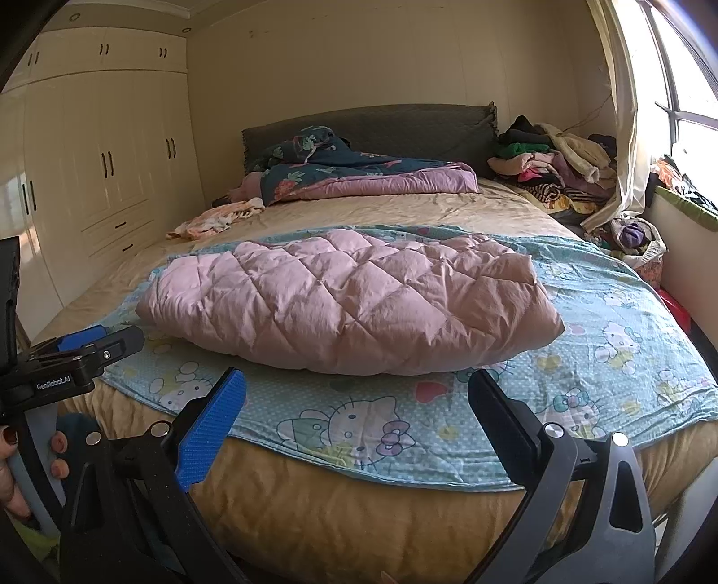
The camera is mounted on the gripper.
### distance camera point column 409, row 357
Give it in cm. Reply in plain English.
From the lens, point column 409, row 357 is about 25.0 cm away.

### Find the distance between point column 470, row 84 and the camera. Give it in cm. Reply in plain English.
The range from the camera to point column 470, row 84 is 166.3 cm.

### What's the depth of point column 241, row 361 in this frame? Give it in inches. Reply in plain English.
The distance between the lens and point column 241, row 361 is 13.3 in.

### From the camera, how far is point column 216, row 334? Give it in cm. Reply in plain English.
From the viewpoint of this photo, point column 216, row 334 is 29.3 cm away.

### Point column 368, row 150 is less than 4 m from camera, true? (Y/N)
Y

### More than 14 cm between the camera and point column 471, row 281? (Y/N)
Y

